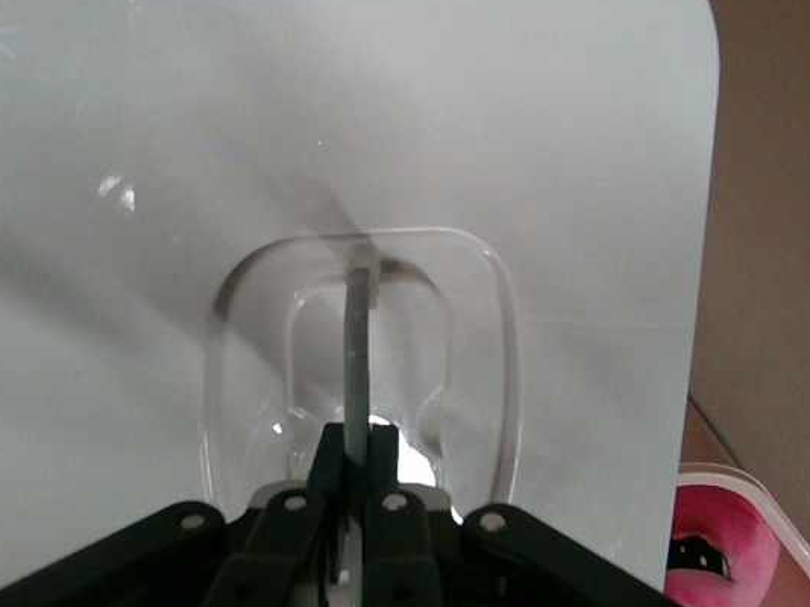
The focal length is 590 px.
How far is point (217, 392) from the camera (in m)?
0.20
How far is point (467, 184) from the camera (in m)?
0.19
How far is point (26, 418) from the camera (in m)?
0.18
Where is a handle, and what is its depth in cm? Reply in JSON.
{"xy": [358, 342], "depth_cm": 15.6}
